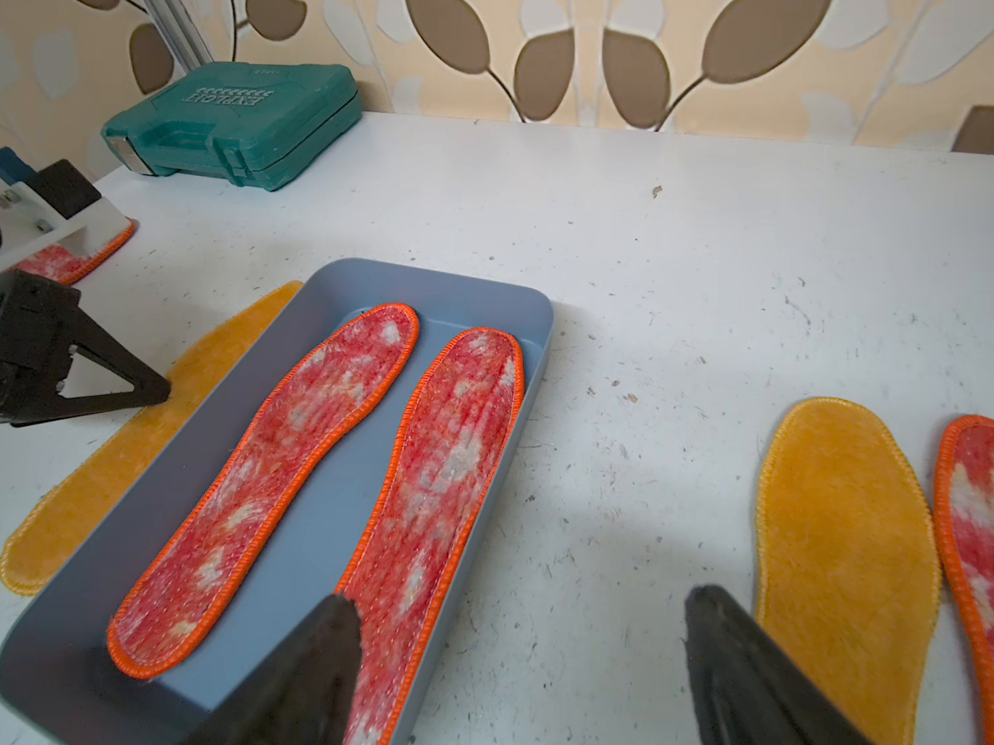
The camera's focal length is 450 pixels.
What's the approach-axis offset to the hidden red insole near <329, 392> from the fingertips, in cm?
20.1 cm.
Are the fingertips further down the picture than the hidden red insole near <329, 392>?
Yes.
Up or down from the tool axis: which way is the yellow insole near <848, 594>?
Down.
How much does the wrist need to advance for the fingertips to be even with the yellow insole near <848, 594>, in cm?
7.7 cm.
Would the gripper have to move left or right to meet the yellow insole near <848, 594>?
Right.
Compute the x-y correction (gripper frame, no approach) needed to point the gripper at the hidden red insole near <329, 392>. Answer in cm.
Left 12.9 cm, down 6.3 cm.
